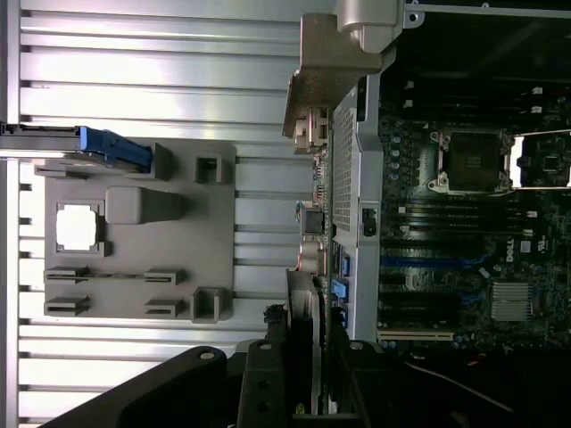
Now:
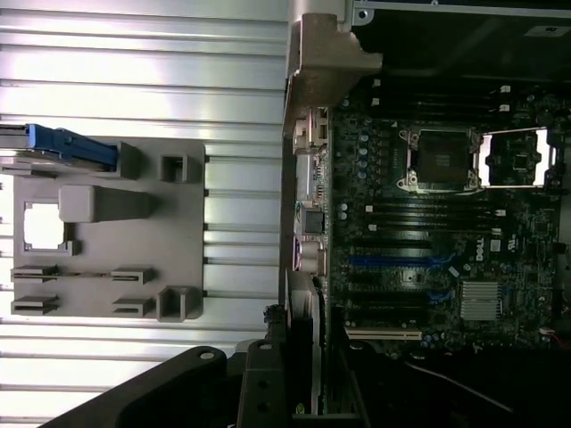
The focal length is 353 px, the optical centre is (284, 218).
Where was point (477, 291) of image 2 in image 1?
[508, 291]
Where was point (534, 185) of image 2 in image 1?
[567, 186]
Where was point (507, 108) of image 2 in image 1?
[539, 110]
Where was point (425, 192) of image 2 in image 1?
[456, 193]
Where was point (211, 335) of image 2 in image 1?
[242, 336]
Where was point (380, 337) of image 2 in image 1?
[411, 338]
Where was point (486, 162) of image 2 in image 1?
[517, 164]
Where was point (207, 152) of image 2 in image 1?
[237, 154]
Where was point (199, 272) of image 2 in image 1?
[229, 273]
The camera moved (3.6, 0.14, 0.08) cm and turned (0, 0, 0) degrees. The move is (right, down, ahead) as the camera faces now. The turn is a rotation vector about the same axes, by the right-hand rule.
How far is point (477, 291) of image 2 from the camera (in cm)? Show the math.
Same point in image 1: (508, 291)
Lens distortion: small
Without the rotation = (508, 291) rotated by (0, 0, 0) degrees = (508, 291)
Parallax in x = 508 - 477 = 31 px
Pixels from centre = 508 - 284 = 224 px
Depth = (focal length * move right - pixels from centre * move ahead) / parallax = (353 * 3.6 - 224 * 0.08) / 31 = (1270.8 - 17.92) / 31 = 1252.88 / 31 = 40.4 cm
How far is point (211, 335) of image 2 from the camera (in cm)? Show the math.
Same point in image 1: (242, 336)
Lens distortion: small
Without the rotation = (242, 336) rotated by (0, 0, 0) degrees = (242, 336)
Parallax in x = 242 - 211 = 31 px
Pixels from centre = 242 - 284 = -42 px
Depth = (focal length * move right - pixels from centre * move ahead) / parallax = (353 * 3.6 - (-42) * 0.08) / 31 = (1270.8 - (-3.36)) / 31 = 1274.16 / 31 = 41.1 cm
